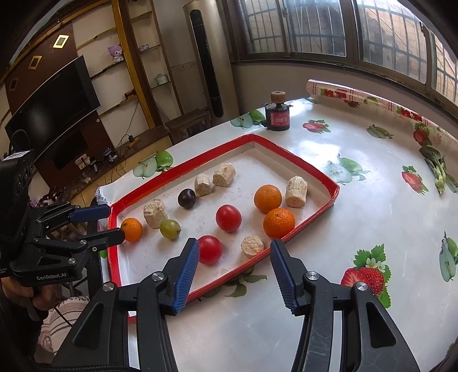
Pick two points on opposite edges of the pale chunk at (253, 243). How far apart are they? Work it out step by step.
Actual span ≈ 2.2 cm
Edges: (242, 251), (260, 239)
Span in pixels = √((260 - 242)² + (251 - 239)²) = 22 px
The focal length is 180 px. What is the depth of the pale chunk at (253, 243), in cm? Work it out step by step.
Depth = focal length × actual span / span in pixels = 180 × 2.2 / 22 = 18.0 cm
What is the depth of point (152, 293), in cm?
6.3
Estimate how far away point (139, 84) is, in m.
1.41
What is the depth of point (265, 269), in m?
0.17
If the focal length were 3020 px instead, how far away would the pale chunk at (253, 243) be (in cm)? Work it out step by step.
Depth = focal length × actual span / span in pixels = 3020 × 2.2 / 22 = 302.0 cm
